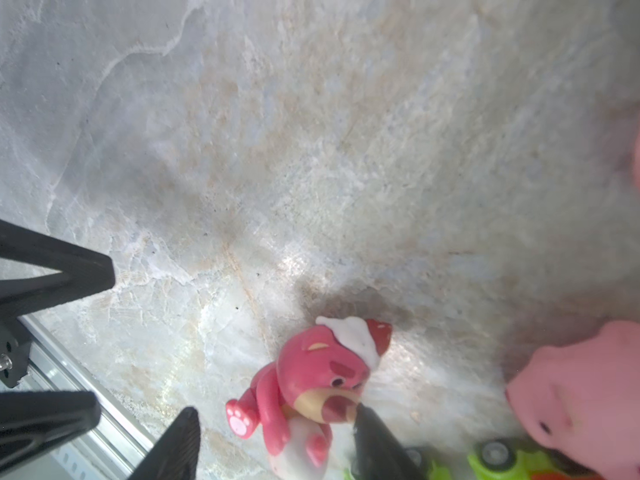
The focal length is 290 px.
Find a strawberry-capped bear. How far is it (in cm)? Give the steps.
Pixel: (312, 386)
Opposite edges: (267, 449), (347, 317)
Size in the image = √((347 − 267)² + (449 − 317)²) = 154 px
Physical size ≈ 5.4 cm
Distance = focal length × physical size ÷ size in the image = 290 × 5.4 ÷ 154 = 10.2 cm
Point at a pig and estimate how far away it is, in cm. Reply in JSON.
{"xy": [610, 399], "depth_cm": 7.6}
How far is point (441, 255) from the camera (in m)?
0.10
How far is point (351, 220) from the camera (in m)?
0.11
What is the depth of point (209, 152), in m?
0.13
